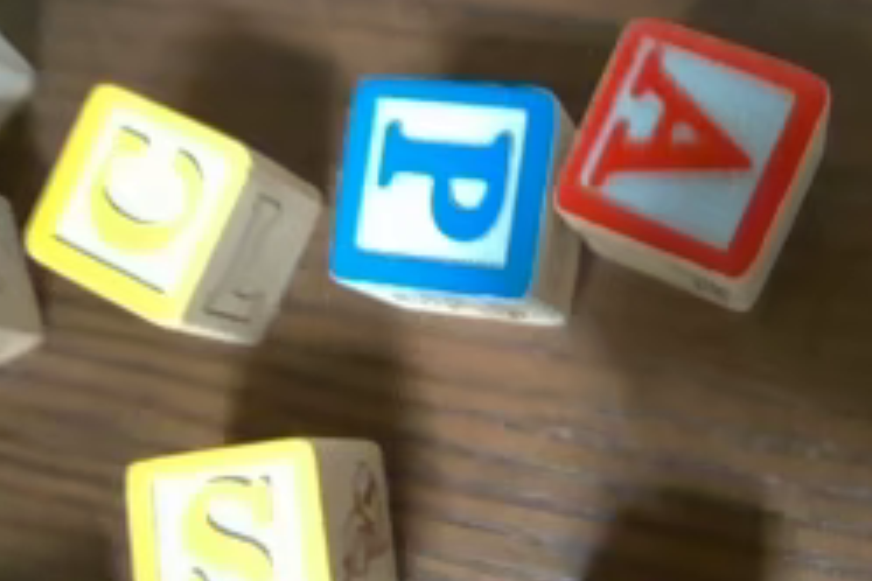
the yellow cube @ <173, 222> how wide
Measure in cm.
~3.9cm
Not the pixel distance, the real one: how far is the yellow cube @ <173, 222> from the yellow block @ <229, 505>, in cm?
~4.3cm
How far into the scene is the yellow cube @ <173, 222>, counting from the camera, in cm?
~17.0cm
